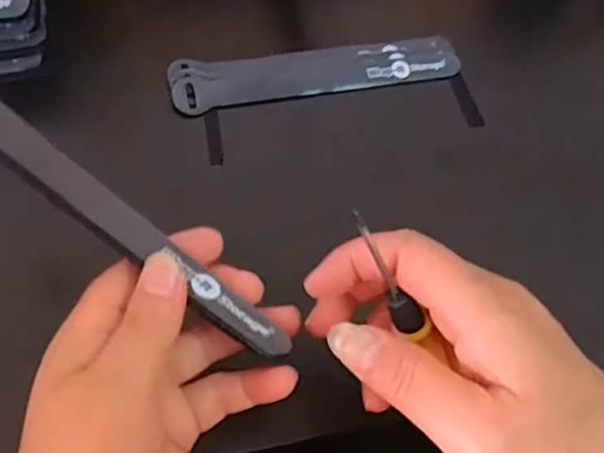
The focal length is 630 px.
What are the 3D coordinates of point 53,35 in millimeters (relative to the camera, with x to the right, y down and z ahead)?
(-188, -145, 467)

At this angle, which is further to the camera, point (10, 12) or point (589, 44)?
point (589, 44)

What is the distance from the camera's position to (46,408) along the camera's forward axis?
22.0 cm

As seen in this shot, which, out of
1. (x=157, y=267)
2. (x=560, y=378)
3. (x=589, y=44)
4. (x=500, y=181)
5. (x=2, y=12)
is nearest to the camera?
(x=560, y=378)

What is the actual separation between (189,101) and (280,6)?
15.1cm

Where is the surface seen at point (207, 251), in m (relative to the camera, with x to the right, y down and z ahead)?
(-0.043, 0.011, 0.281)

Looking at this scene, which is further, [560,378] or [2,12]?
[2,12]

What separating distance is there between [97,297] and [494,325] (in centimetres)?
15.5

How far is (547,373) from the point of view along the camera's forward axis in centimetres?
22.3

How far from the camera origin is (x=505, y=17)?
51.8cm

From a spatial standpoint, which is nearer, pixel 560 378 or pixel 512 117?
pixel 560 378

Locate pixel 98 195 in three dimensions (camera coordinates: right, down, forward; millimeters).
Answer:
(-89, -13, 269)

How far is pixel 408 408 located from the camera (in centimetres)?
23.1

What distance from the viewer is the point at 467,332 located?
0.23 meters

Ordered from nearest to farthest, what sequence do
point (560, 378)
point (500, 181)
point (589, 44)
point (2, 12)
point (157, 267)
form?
point (560, 378) → point (157, 267) → point (2, 12) → point (500, 181) → point (589, 44)

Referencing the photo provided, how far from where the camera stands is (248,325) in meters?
0.26

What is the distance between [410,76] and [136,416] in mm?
308

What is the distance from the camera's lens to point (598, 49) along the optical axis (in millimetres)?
489

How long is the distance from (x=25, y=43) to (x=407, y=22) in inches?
11.70

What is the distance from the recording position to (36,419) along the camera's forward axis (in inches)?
8.70

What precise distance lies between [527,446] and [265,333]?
10.6 centimetres

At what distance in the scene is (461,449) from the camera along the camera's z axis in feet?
0.72

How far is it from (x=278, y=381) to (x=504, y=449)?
9.5 cm
